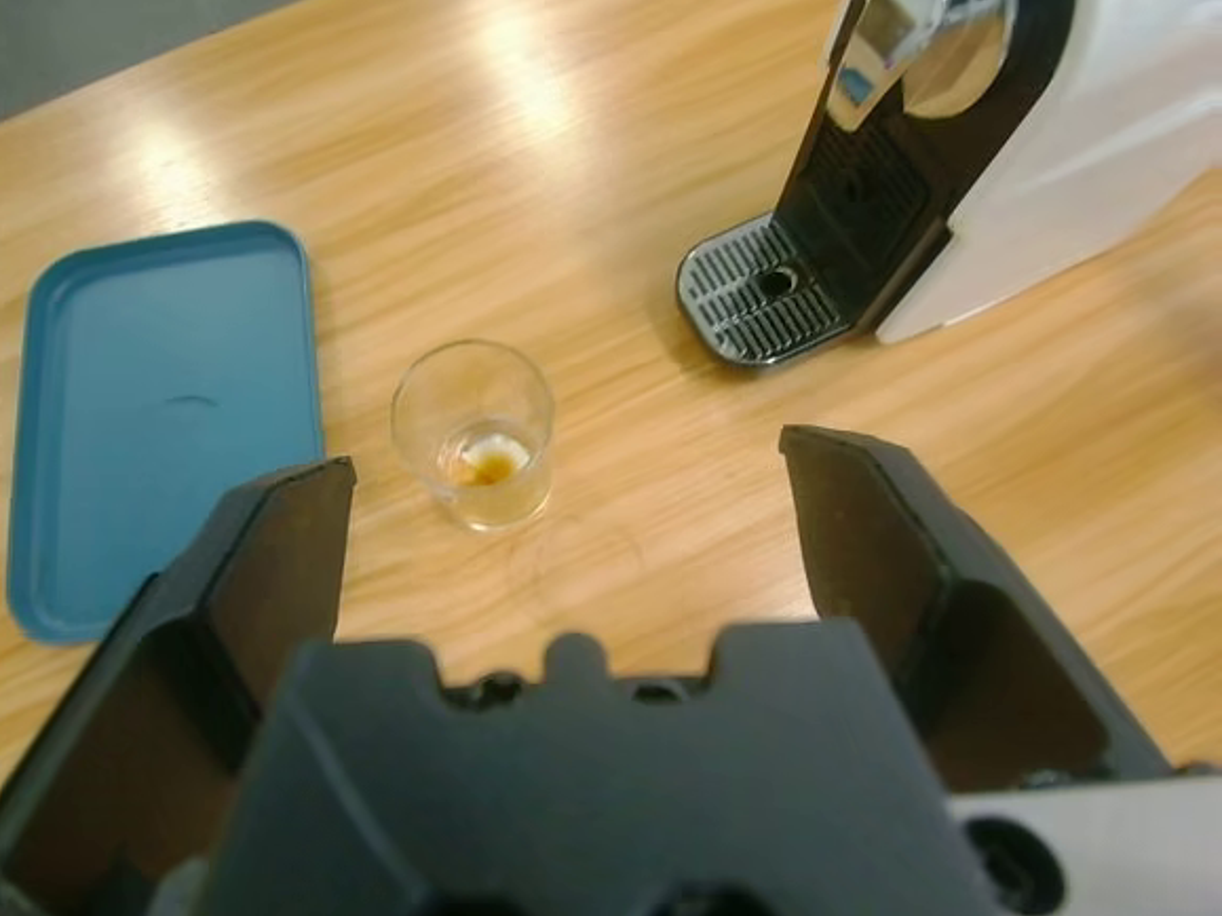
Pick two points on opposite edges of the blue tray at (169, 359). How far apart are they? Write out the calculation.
True size: about 16.9 cm
Opposite edges: (18, 444), (319, 419)
Apparent size = sqrt((319 - 18)^2 + (444 - 419)^2) = 302 px
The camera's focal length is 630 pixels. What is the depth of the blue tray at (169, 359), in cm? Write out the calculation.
Depth = focal length * true size / apparent size = 630 * 16.9 / 302 = 35.3 cm
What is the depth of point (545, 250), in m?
0.377
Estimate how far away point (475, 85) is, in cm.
40.9
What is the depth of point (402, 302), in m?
0.371
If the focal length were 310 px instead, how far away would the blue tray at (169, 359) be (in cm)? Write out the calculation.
Depth = focal length * true size / apparent size = 310 * 16.9 / 302 = 17.3 cm
